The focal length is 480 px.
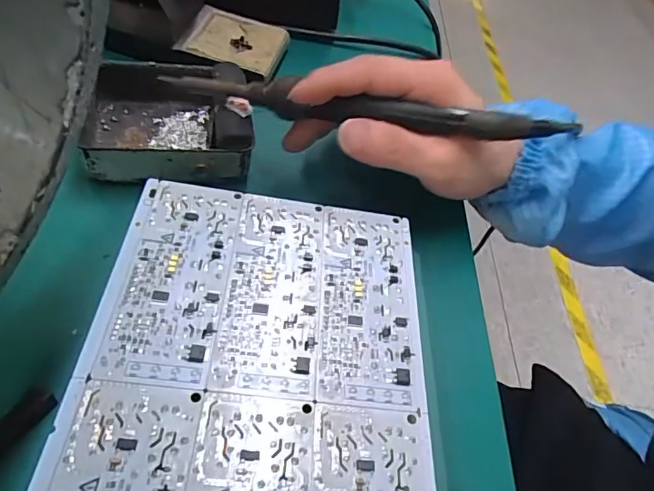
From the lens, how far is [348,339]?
206 millimetres

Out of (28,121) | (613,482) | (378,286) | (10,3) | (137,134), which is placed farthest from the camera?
(613,482)

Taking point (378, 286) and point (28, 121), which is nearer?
point (28, 121)

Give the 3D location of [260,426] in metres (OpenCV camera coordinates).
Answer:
(-0.025, 0.067, 0.176)

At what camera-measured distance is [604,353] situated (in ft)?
3.804

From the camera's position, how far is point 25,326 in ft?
0.662

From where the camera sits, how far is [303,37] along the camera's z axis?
15.57 inches

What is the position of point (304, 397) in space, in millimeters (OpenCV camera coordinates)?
(-9, 59, 186)

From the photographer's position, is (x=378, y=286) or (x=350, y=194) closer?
(x=378, y=286)

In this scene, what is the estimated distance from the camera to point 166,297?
0.201m

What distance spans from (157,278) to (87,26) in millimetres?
99

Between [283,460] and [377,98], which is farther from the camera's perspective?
[377,98]

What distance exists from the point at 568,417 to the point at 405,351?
10.99 inches

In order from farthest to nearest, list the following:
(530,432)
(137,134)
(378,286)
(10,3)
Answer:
(530,432) → (137,134) → (378,286) → (10,3)

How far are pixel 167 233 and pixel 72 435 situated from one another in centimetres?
9.2

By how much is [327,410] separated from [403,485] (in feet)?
0.124

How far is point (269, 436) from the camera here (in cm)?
17.5

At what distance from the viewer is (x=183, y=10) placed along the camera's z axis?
0.337 meters

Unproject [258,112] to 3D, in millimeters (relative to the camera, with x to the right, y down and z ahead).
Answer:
(-39, -76, 271)

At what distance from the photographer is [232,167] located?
270mm

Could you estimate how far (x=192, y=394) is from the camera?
179 mm

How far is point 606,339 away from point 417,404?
46.91 inches

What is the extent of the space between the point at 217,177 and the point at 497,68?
2027 mm
